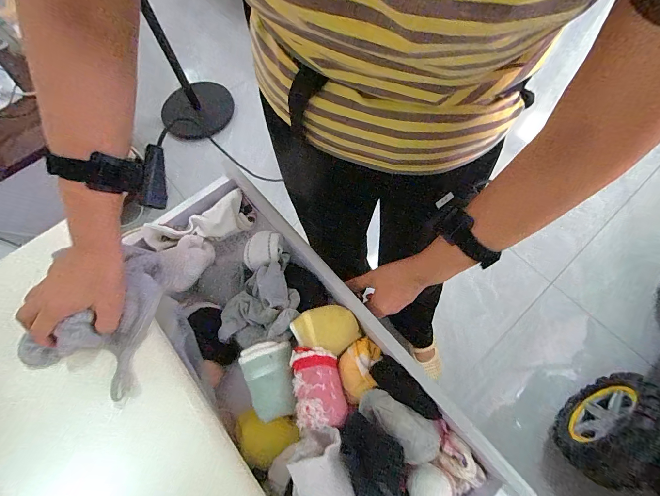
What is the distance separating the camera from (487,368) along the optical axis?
3.282 ft

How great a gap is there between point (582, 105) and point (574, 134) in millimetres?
21

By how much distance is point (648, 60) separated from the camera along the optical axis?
201mm

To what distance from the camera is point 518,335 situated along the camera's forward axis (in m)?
1.034

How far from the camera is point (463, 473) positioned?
0.363 meters

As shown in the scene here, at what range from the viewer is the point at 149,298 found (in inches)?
14.97

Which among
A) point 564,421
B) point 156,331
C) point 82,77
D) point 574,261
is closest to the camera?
point 82,77

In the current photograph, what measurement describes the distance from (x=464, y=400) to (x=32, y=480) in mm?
999

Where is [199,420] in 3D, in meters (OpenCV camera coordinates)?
(-0.157, 0.207, 0.377)

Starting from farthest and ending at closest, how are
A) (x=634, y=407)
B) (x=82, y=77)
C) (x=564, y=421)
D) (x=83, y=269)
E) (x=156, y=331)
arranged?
(x=564, y=421) → (x=634, y=407) → (x=156, y=331) → (x=83, y=269) → (x=82, y=77)

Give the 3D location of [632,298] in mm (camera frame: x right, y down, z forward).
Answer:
(1060, 178, 1099)

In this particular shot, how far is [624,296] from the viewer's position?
111.9 cm

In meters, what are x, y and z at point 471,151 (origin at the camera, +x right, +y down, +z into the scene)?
(0.163, -0.111, 0.364)

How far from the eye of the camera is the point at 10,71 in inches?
37.65

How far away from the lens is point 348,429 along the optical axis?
392mm

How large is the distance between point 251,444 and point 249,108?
4.624ft

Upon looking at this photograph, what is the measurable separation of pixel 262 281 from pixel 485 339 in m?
0.885

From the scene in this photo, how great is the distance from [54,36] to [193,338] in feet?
1.118

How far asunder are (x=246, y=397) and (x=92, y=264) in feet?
0.873

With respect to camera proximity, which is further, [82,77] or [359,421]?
[359,421]

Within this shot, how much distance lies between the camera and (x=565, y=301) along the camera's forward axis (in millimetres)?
1067

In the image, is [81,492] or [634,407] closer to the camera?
[81,492]

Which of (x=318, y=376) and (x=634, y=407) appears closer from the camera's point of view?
(x=318, y=376)
